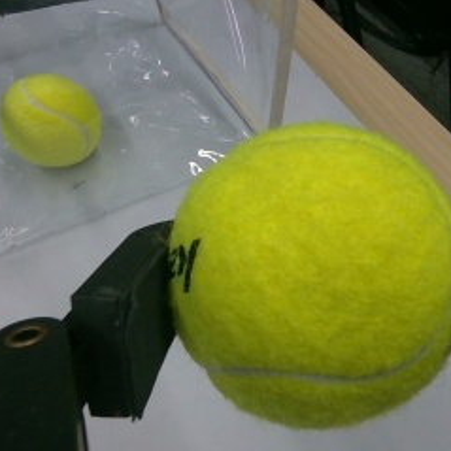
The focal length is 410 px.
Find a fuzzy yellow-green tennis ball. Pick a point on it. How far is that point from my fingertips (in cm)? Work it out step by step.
Where the fingertips would meet: pixel (309, 248), depth ≈ 11.2 cm
Fuzzy yellow-green tennis ball: pixel (319, 282), depth ≈ 7.1 cm
Forward = object depth - fingertip depth = 7.1 - 11.2 = -4.1 cm
Right of the fingertips ≈ -0.1 cm
Down from the fingertips ≈ 0.3 cm
Distance = sqrt(forward^2 + right^2 + down^2) = sqrt((-4.1)^2 + (-0.1)^2 + 0.3^2) = 4.1 cm
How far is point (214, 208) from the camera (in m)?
0.080
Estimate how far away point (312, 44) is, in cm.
47.2
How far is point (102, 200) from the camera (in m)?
0.311
